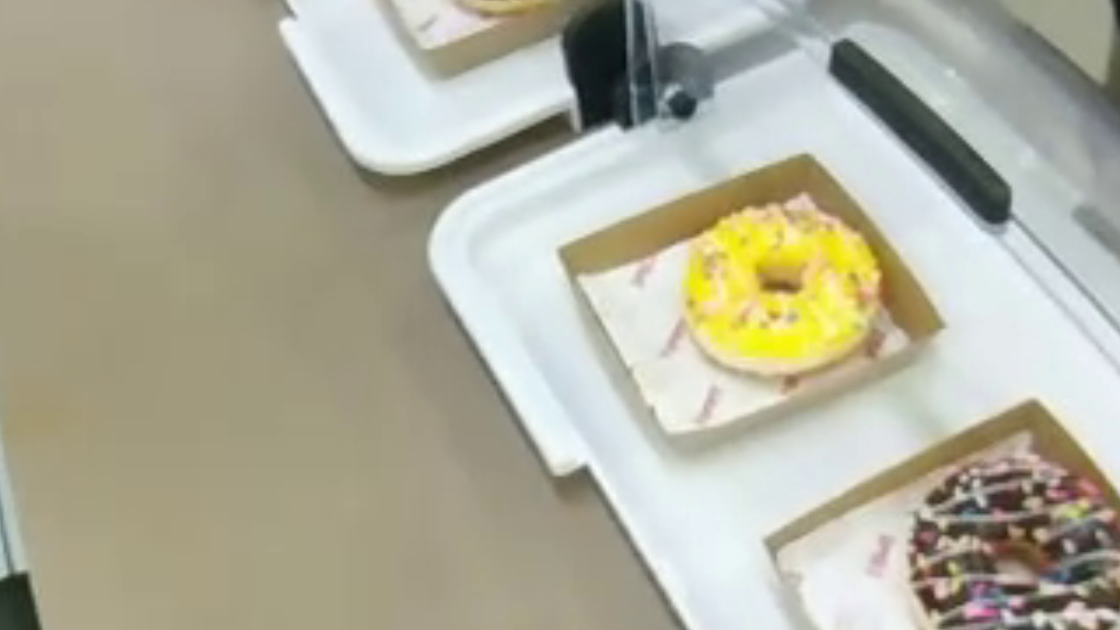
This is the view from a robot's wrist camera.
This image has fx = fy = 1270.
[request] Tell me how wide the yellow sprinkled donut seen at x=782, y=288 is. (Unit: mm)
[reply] 91 mm
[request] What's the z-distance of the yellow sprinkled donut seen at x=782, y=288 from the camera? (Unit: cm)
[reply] 59.6 cm
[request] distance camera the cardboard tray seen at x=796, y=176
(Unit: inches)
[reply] 24.3 in
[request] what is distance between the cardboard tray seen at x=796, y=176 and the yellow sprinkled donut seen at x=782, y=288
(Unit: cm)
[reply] 6.5 cm
